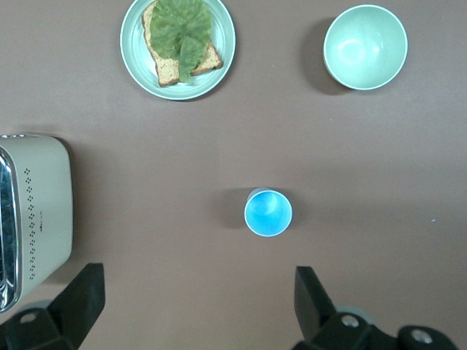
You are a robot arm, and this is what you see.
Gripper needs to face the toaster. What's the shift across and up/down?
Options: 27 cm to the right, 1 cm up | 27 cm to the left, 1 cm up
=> 27 cm to the left, 1 cm up
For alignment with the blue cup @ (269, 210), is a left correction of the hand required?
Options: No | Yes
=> No
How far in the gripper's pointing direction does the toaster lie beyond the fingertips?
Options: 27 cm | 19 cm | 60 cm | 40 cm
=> 27 cm
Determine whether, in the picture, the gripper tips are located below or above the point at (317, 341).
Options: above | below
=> above
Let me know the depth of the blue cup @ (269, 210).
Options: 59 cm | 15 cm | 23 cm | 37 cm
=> 59 cm
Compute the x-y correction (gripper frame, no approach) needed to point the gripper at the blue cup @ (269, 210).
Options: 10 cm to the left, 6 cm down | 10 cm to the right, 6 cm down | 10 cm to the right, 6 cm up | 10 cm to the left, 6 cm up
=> 10 cm to the right, 6 cm down
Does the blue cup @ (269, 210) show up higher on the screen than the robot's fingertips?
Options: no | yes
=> yes
